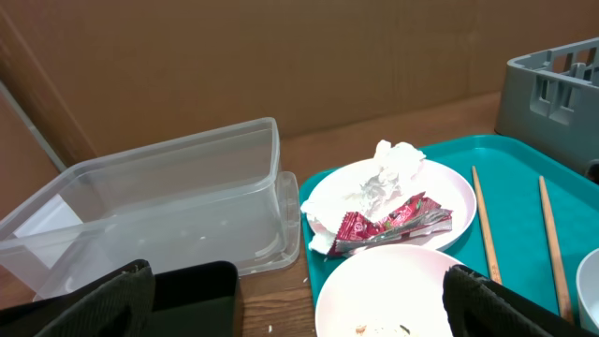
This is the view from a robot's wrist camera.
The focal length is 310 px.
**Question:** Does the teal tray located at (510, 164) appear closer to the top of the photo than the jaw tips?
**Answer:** yes

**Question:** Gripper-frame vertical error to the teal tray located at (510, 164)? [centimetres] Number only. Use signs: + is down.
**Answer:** 9

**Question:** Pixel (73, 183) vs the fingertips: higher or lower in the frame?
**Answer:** higher

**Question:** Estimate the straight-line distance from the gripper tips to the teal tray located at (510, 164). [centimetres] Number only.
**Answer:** 40

